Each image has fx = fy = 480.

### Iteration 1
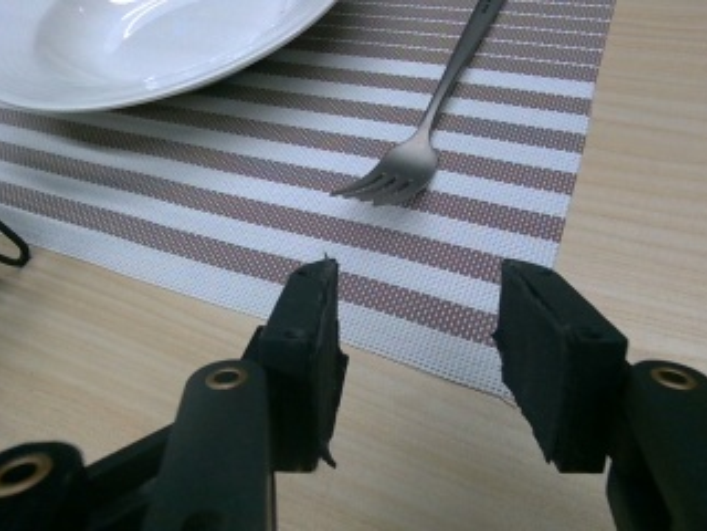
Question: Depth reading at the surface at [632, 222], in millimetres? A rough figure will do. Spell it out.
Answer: One hundred sixty-five millimetres


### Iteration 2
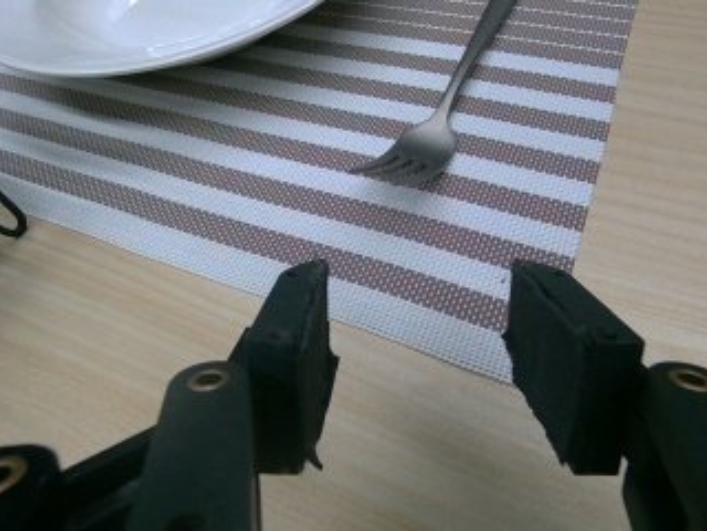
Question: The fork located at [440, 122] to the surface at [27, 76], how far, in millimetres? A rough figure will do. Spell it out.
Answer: Two hundred twenty-three millimetres

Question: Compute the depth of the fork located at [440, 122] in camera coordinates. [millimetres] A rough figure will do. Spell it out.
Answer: One hundred ninety-four millimetres

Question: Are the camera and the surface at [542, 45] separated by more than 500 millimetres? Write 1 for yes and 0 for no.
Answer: 0

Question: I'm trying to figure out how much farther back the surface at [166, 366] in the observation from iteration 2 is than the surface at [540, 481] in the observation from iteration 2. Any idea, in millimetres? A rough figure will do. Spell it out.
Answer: Thirty-four millimetres

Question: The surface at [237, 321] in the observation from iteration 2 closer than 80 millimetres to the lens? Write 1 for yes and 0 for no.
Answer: 0

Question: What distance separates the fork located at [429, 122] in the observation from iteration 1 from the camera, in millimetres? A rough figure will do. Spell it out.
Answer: Two hundred six millimetres

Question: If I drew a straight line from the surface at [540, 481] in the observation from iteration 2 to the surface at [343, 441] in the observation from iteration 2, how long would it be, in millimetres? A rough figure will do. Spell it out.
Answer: Fifty-four millimetres

